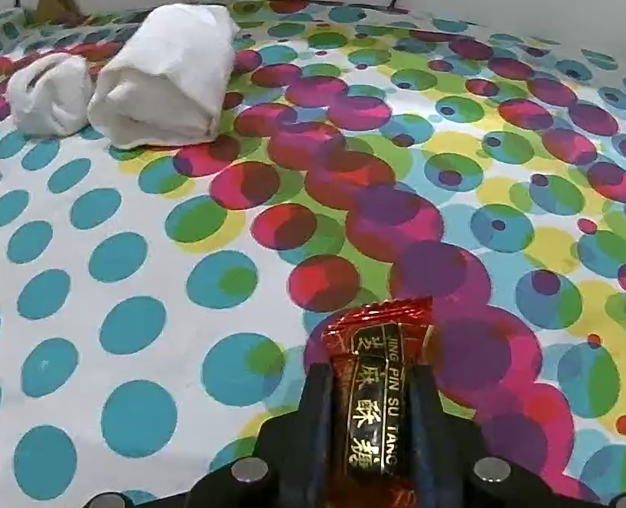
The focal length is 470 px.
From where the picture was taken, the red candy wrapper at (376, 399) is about 9.9 cm away.
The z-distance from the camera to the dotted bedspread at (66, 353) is 12.2 cm.
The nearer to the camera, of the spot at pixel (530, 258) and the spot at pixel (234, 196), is the spot at pixel (530, 258).
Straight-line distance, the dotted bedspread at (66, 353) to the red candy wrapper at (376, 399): 8.9 cm.
